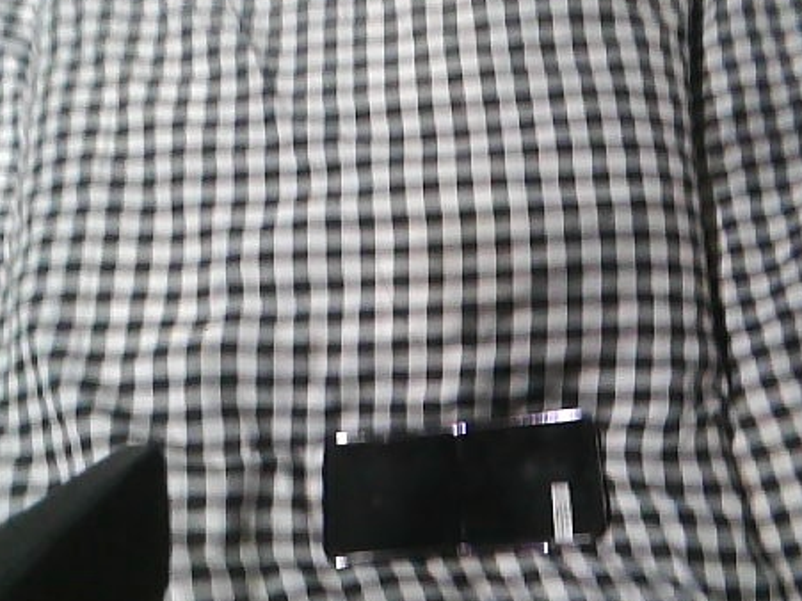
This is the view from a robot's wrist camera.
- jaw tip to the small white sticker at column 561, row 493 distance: 0.41 metres
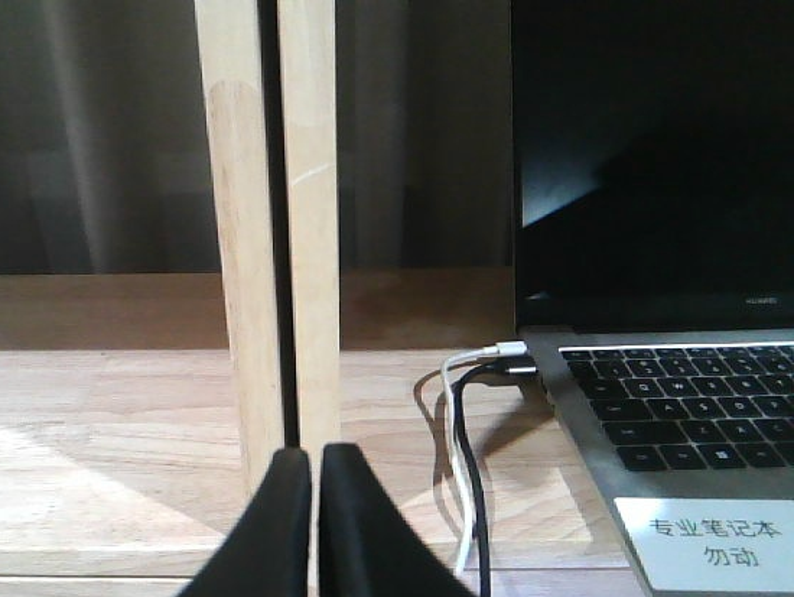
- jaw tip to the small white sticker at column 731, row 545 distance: 0.26 metres
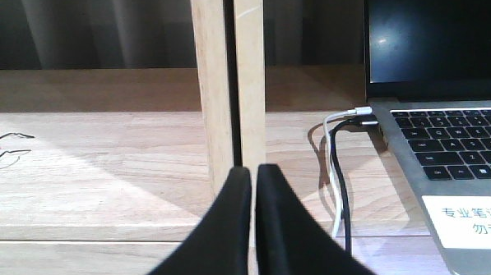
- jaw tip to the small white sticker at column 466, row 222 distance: 0.25 metres
